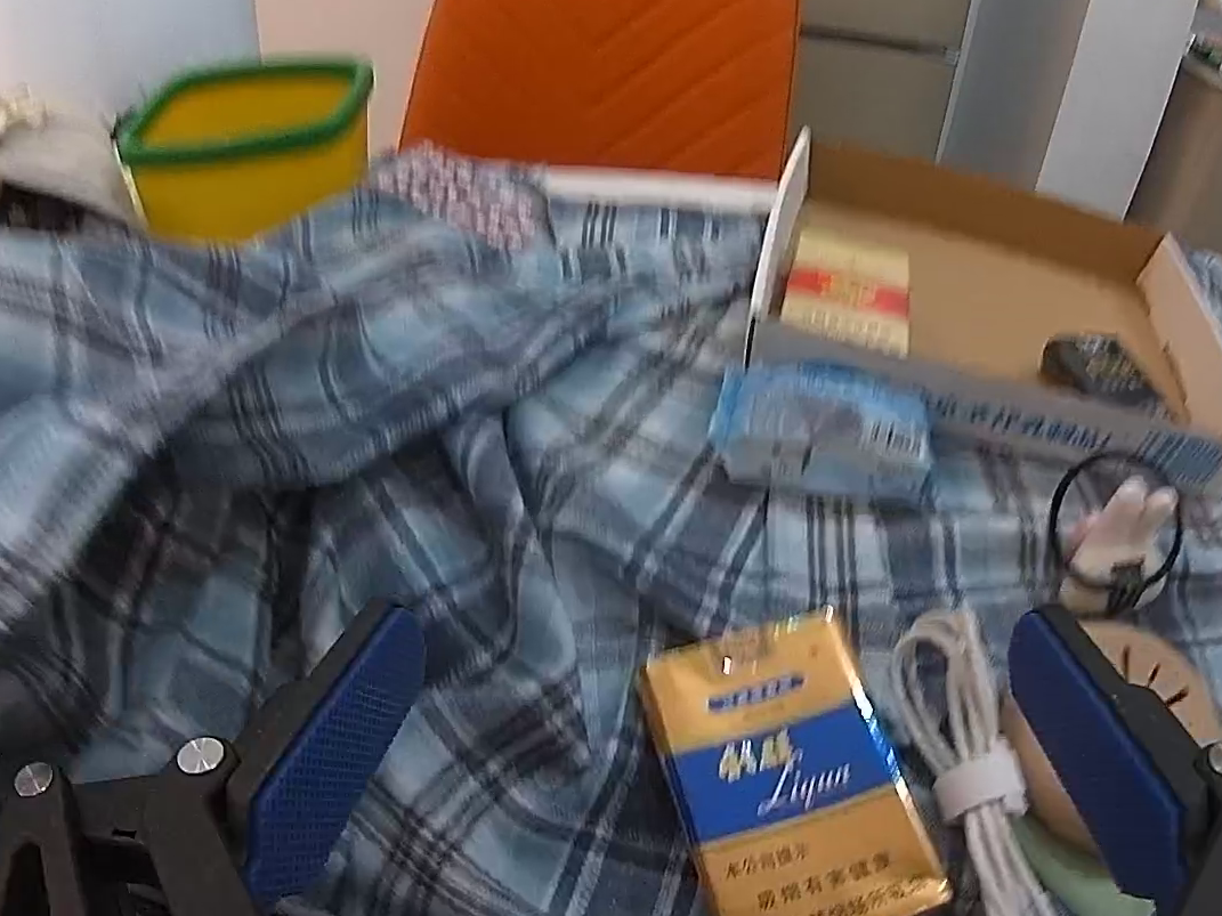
1. Give me the longest visible dimension of the pale blue tissue packet at (812, 428). I need it in inches.
3 inches.
2. In terms of distance to the camera, which is greater: the blue plaid cloth at (172, 551) or the pale blue tissue packet at (812, 428)?
A: the pale blue tissue packet
B: the blue plaid cloth
A
3. How wide is the pale blue tissue packet at (812, 428), for grasping purposes, in inches?
2 inches.
4. What's the distance from my viewpoint to the gold-and-blue cigarette pack at (781, 762)?
A: 6 inches
B: 9 inches
C: 4 inches
A
